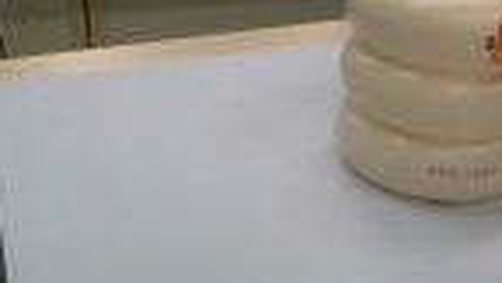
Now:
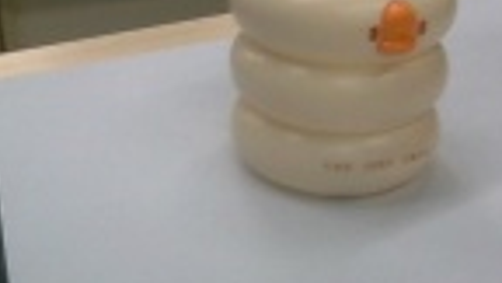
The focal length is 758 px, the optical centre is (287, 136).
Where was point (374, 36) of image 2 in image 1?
[491, 45]
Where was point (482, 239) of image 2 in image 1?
out of view
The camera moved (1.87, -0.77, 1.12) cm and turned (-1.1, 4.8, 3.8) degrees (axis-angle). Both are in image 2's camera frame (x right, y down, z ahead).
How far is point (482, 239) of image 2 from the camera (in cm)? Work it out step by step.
In image 1: out of view, so can't triangulate
Estimated depth ≈ 32.0 cm
